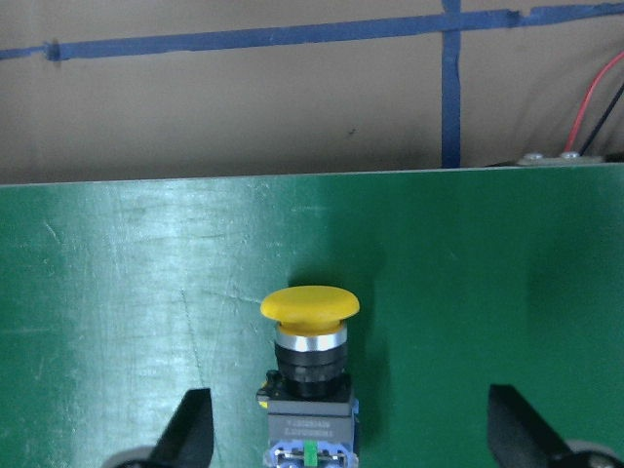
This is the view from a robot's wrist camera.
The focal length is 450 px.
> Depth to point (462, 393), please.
7.6 inches, roughly.
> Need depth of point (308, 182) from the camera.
Its depth is about 7.6 inches.
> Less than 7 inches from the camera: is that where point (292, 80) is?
no
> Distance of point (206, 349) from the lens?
It's 8.1 inches away.
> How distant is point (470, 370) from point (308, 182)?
About 4.2 inches.
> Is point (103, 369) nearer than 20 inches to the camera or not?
yes
